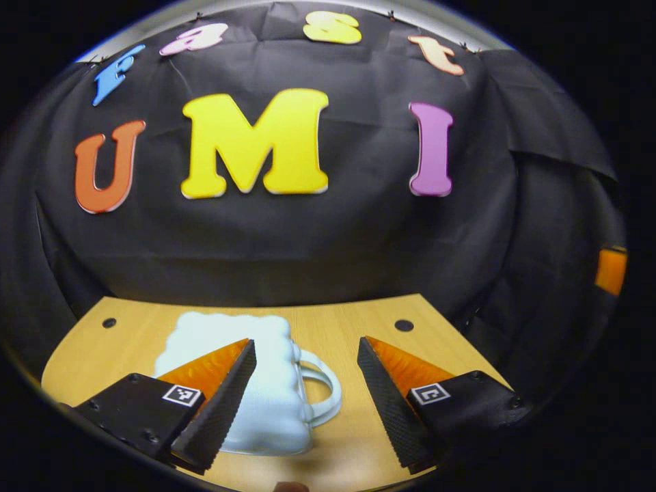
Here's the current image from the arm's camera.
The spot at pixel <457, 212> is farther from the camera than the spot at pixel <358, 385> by 23 cm.
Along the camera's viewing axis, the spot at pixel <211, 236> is 45 cm out.
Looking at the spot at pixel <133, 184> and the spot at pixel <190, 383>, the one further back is the spot at pixel <133, 184>.
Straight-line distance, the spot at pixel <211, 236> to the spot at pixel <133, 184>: 28 cm.
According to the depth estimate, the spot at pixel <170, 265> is 45 cm from the camera.
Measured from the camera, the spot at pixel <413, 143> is 47 cm away.
